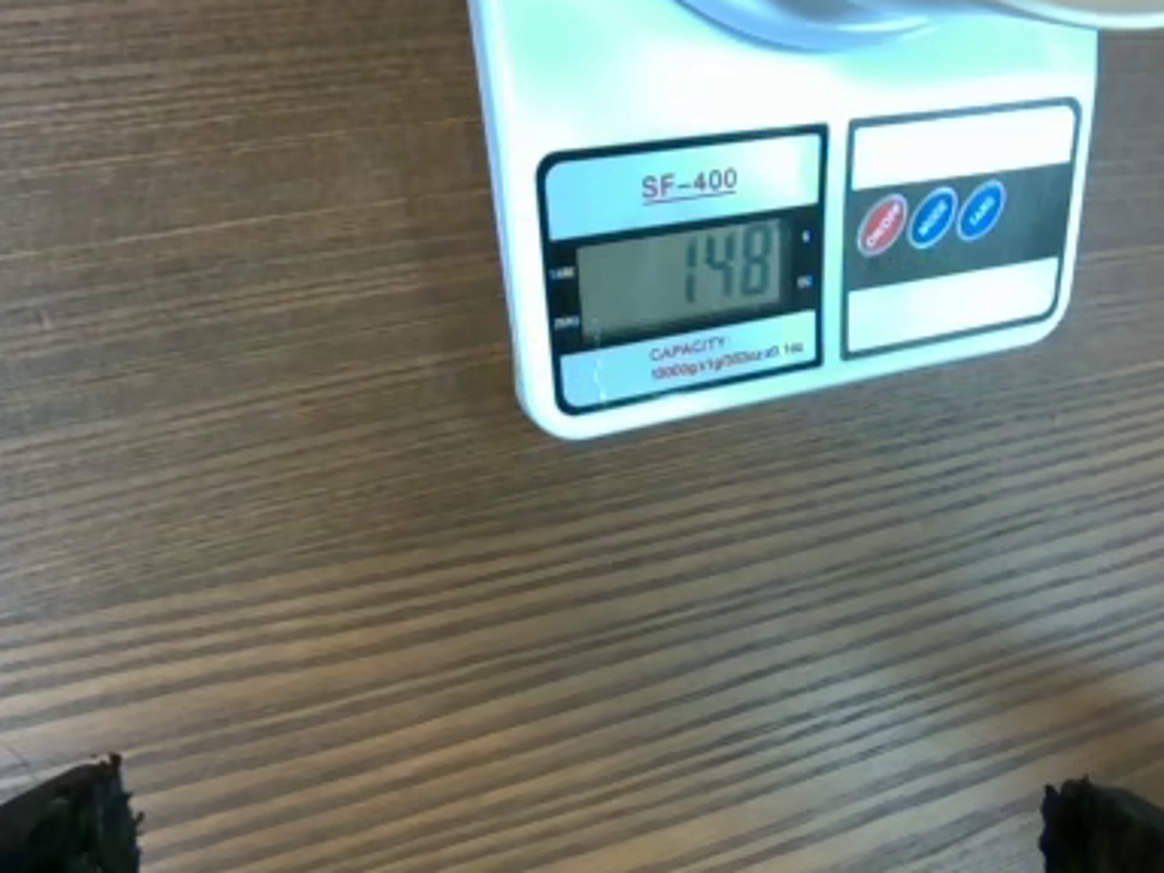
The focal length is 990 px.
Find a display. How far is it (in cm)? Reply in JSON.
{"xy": [662, 280], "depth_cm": 21.2}
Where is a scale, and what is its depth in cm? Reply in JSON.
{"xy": [789, 159], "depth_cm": 21.3}
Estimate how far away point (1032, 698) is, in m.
0.313
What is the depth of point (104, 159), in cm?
18.4
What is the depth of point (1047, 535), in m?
0.298
